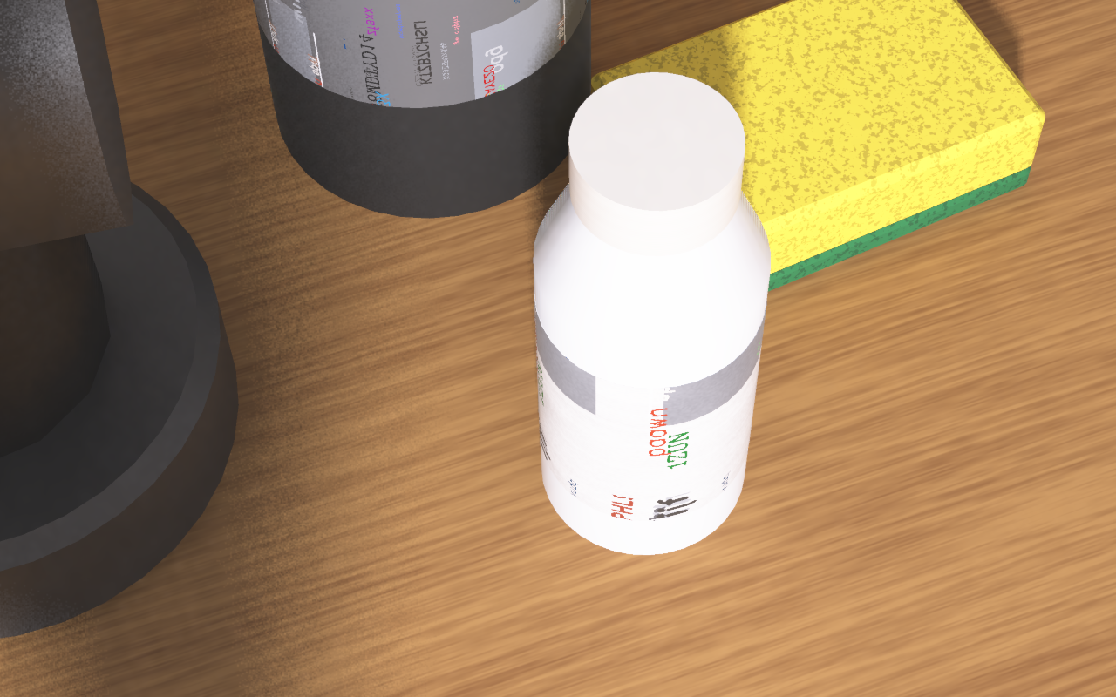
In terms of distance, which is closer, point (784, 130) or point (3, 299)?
point (3, 299)

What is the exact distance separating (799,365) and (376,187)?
10.4 cm

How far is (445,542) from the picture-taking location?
0.443 m

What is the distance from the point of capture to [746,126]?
1.539 ft

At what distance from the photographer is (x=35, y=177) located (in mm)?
334

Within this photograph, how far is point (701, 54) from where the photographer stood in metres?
0.481

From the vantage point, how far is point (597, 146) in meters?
0.359

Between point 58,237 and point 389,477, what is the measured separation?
0.119m

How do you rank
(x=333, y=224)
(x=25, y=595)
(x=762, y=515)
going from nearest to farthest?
(x=25, y=595)
(x=762, y=515)
(x=333, y=224)

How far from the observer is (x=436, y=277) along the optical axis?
0.480m

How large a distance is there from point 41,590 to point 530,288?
0.129 m

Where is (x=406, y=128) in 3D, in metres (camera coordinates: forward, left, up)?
(0.461, 0.033, 0.048)

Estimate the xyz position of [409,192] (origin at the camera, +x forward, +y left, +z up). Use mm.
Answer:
(481, 34, 36)

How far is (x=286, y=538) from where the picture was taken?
1.456 feet

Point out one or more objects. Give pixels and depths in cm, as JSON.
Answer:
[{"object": "bottle", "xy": [649, 317], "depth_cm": 37.2}]

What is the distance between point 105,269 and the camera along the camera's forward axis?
17.29 inches

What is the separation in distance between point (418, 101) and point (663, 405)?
0.102 m
